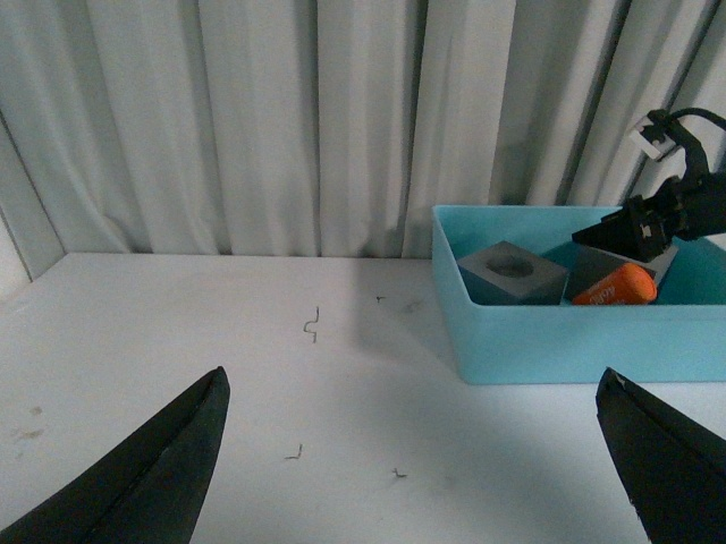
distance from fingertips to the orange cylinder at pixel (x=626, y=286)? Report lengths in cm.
42.6 cm
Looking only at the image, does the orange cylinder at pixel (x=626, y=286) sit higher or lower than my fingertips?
Higher
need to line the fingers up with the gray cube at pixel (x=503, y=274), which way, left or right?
Right
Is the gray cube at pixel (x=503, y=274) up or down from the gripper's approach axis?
Down
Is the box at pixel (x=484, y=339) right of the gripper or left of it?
Right
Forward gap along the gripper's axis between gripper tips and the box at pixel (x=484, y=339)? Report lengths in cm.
26.1 cm
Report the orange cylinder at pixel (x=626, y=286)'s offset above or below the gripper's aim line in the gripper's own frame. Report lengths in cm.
15.9 cm down
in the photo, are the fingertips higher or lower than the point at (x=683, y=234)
Lower
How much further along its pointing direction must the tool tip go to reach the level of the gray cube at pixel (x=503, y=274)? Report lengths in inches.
14.0 in
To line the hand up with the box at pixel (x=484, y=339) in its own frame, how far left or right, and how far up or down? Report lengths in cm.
10.6 cm right / 19.2 cm down
